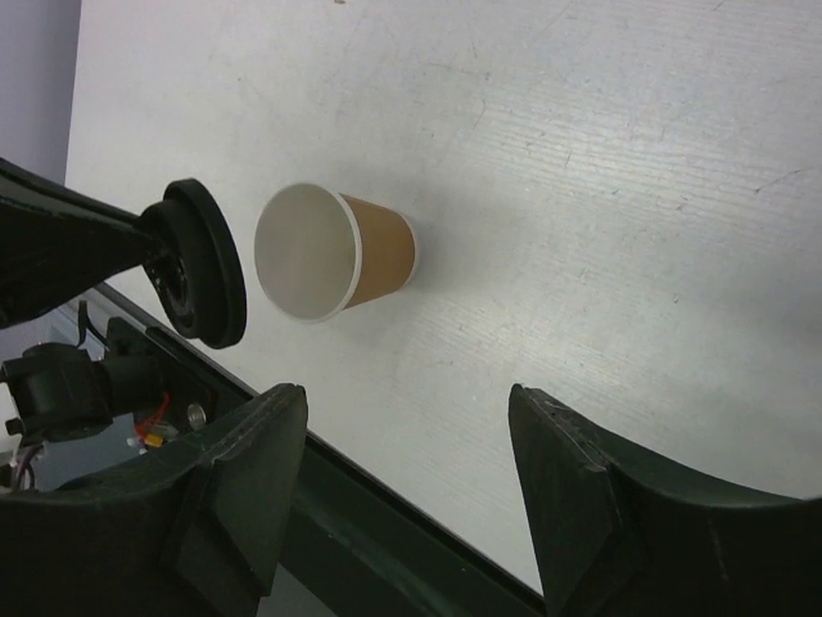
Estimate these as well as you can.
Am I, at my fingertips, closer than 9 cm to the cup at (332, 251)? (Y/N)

N

